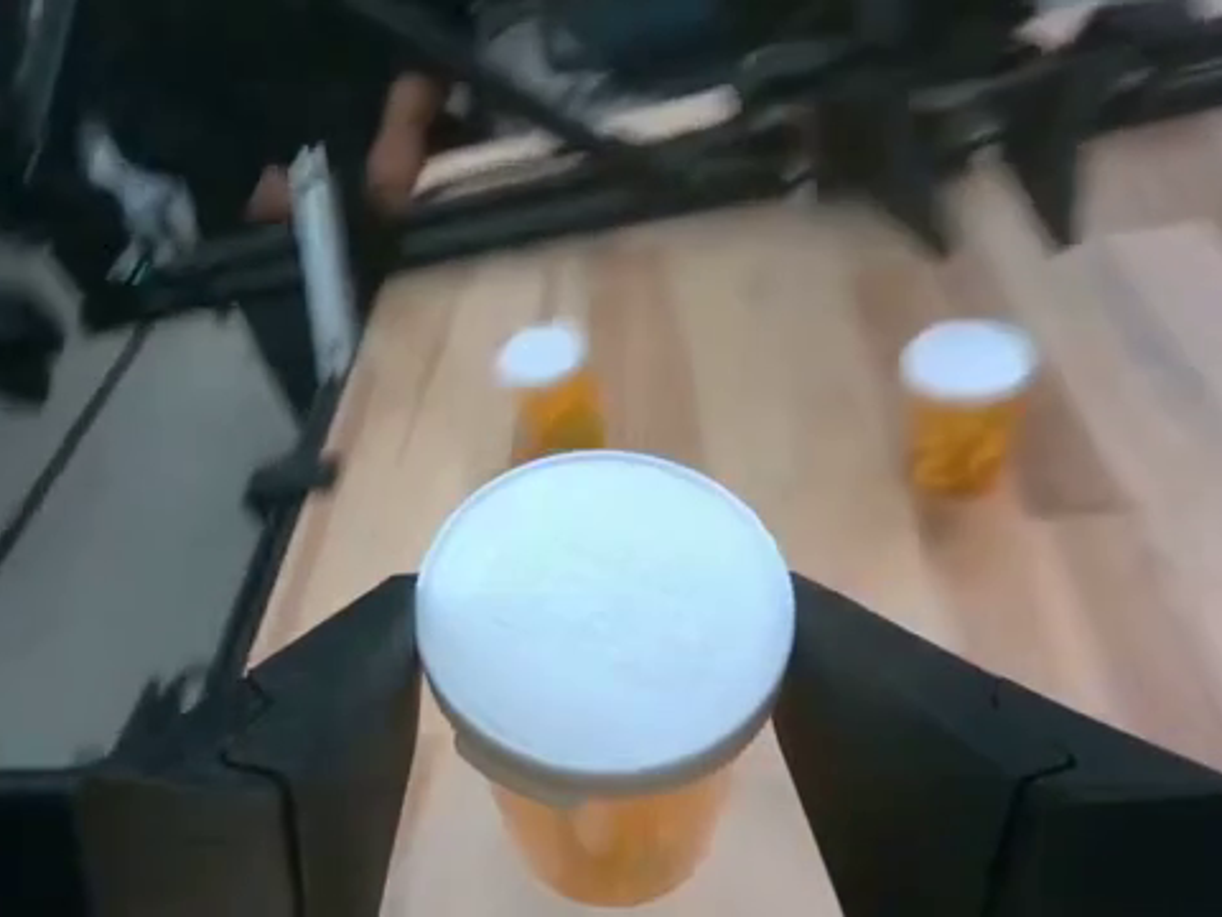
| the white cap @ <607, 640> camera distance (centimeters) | 9 |
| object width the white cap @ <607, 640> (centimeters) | 4 |
